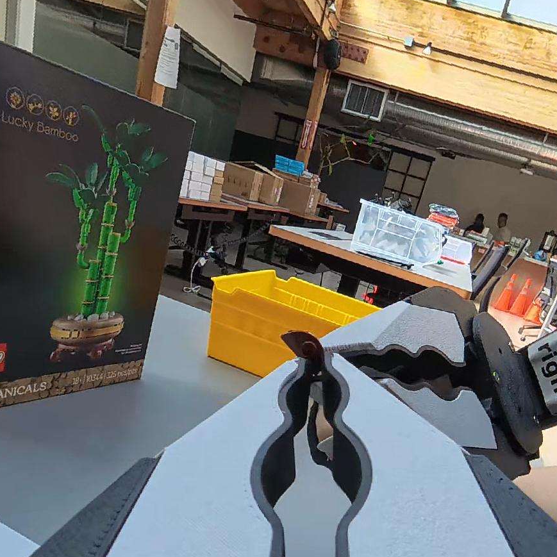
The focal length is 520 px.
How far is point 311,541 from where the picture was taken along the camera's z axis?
351 mm

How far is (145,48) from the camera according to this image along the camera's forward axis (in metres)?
4.99

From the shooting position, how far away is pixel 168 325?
77.3 centimetres

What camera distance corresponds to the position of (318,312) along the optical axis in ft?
2.71

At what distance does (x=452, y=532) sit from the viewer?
7.0 centimetres

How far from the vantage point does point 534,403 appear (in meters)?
0.24
